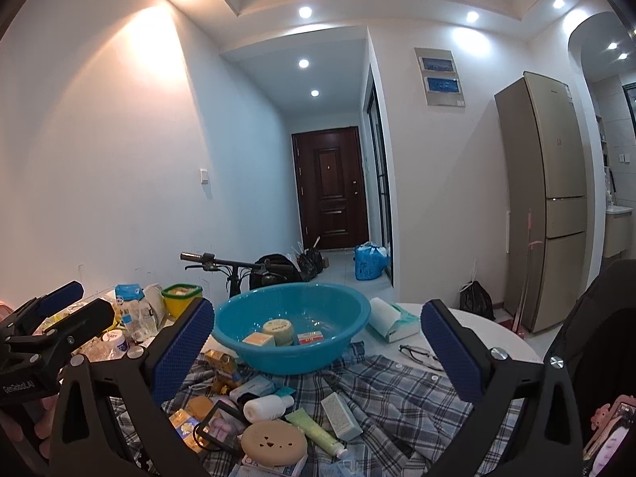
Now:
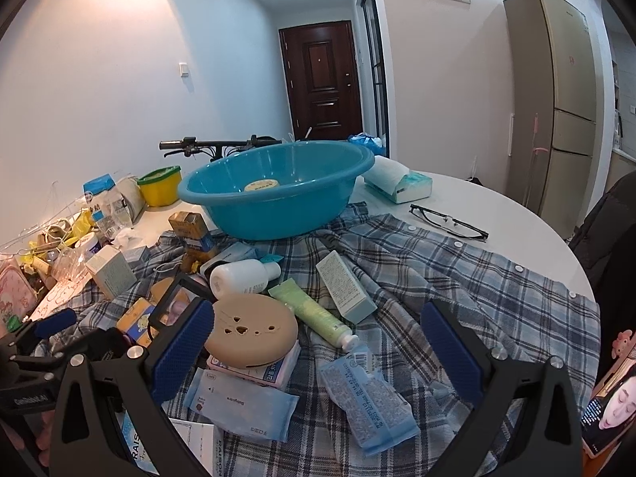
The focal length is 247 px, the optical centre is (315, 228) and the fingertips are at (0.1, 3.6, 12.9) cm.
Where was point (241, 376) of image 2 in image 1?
[267, 471]
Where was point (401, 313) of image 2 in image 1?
[380, 434]
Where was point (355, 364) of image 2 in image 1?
[343, 466]
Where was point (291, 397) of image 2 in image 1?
out of view
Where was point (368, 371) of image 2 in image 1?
[352, 470]
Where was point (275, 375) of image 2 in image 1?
[291, 471]
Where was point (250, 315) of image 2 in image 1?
[275, 435]
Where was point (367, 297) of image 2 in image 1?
[356, 426]
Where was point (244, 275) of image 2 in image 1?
[269, 407]
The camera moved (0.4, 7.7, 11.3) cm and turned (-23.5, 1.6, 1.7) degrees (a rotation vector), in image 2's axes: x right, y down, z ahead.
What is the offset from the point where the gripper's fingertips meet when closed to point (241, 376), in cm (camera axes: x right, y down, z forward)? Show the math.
Same point in image 1: (267, 471)
Lens distortion: too large to triangulate
Depth ≈ 16.7 cm
Right of the camera ≈ -6.0 cm
Down from the camera ≈ 12.0 cm
Offset = (right, down, depth) - fingertips = (-6.0, 12.0, 16.7) - (0.1, 3.6, 12.9) = (-6.1, 8.4, 3.8) cm
If I closed now, would that point be between the fingertips? no
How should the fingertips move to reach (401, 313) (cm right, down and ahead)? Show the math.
Same point in image 1: (380, 434)
Lens distortion: too large to triangulate
Depth ≈ 21.5 cm
Right of the camera ≈ 8.2 cm
Down from the camera ≈ 8.1 cm
Offset = (right, down, depth) - fingertips = (8.2, 8.1, 21.5) - (0.1, 3.6, 12.9) = (8.1, 4.5, 8.6) cm
If I closed now, would that point be between the fingertips? no
